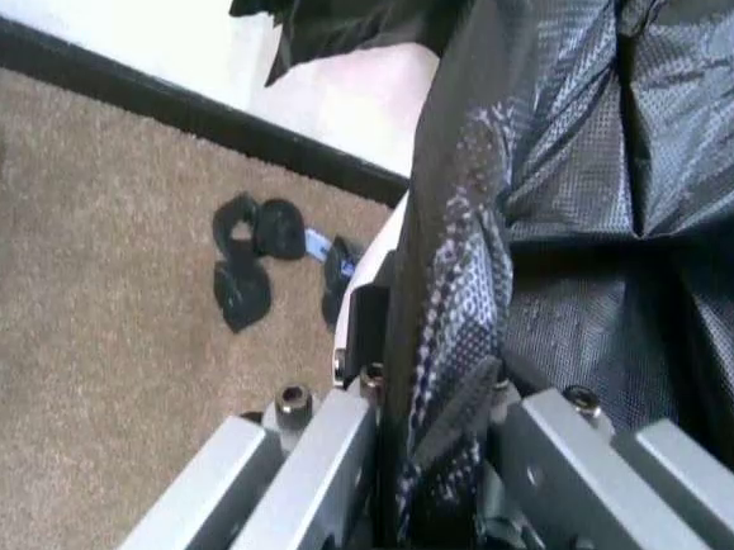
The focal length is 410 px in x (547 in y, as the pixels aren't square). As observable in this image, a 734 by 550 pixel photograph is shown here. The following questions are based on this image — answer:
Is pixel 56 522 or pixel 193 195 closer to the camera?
pixel 56 522

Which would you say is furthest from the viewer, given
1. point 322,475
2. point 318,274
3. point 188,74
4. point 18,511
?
point 318,274

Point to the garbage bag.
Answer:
(578, 160)

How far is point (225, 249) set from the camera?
47.1 centimetres

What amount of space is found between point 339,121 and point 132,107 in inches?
8.79

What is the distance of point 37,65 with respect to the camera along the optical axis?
0.399 metres

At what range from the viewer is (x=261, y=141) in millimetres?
495

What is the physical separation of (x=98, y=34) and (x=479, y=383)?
1.444 ft

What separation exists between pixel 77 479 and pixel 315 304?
0.264 metres

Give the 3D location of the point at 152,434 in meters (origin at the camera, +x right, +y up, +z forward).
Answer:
(-0.203, -0.113, 0.389)

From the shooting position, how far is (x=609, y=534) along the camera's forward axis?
0.061 metres

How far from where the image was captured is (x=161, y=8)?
1.159ft

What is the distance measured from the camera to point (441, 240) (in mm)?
78

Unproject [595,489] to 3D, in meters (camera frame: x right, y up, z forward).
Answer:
(0.036, -0.025, 0.064)

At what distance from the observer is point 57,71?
0.405 metres

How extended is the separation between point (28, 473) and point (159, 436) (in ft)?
0.316

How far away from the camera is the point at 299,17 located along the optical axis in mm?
256

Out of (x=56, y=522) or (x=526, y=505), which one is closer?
(x=526, y=505)
